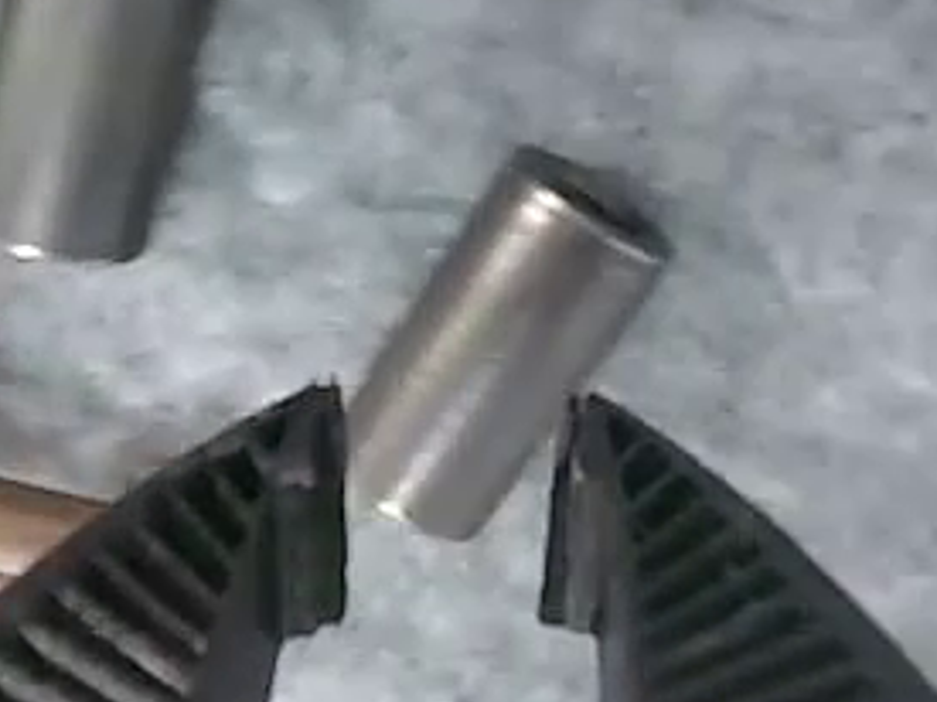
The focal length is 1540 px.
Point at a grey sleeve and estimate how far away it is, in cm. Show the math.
Pixel: (505, 345)
Edges: (386, 512), (609, 181)
Apparent size = √((609 − 386)² + (512 − 181)²) = 399 px
Real size ≈ 3.9 cm
Depth = focal length × real size ÷ apparent size = 1540 × 3.9 ÷ 399 = 15.1 cm
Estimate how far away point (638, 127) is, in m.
0.15
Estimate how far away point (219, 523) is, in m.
0.11
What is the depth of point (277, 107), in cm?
14.9
